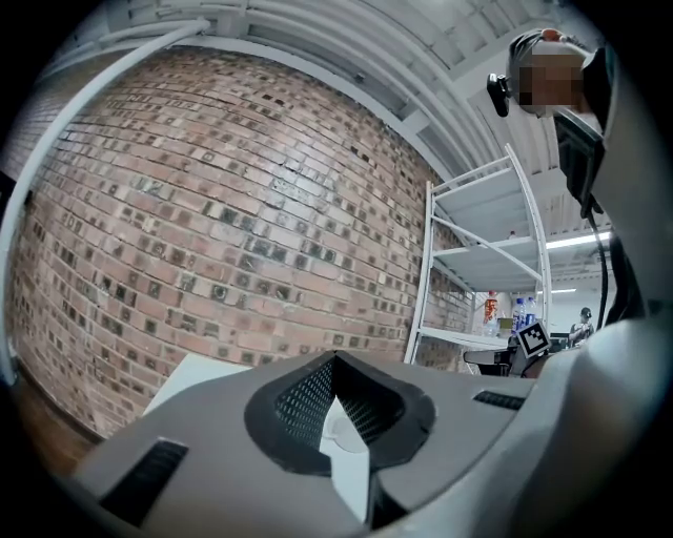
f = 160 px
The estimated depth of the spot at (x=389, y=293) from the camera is 74.6cm.
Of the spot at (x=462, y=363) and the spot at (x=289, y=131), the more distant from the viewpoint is the spot at (x=462, y=363).
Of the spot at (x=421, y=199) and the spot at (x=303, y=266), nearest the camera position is the spot at (x=303, y=266).
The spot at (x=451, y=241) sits 114.1cm from the camera.
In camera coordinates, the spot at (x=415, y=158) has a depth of 104.0cm.
